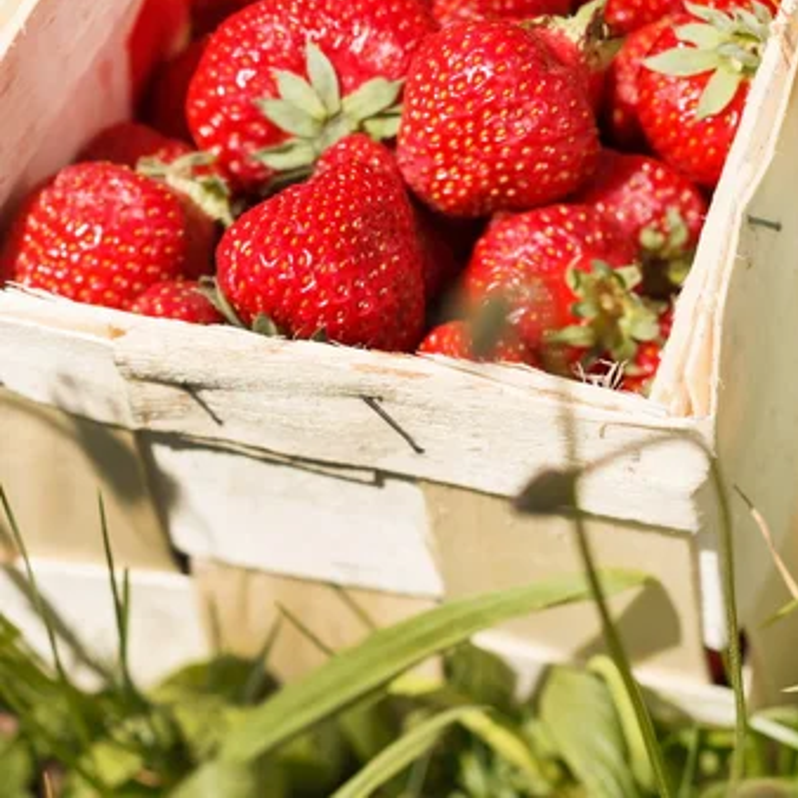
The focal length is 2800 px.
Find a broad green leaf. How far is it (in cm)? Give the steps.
Location: (393, 659)
Endpoints: (175, 792), (633, 574)
Apparent size = sqrt((633 - 175)^2 + (792 - 574)^2) = 507 px
Real size: about 7.6 cm
Depth = focal length * real size / apparent size = 2800 * 7.6 / 507 = 42.0 cm
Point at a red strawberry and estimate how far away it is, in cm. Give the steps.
Location: (303, 76)
Endpoints: (197, 142), (419, 1)
Apparent size = sqrt((419 - 197)^2 + (142 - 1)^2) = 263 px
Real size: about 4.9 cm
Depth = focal length * real size / apparent size = 2800 * 4.9 / 263 = 52.2 cm
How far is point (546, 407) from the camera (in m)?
0.43
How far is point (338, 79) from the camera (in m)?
0.52
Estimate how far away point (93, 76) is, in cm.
52.9
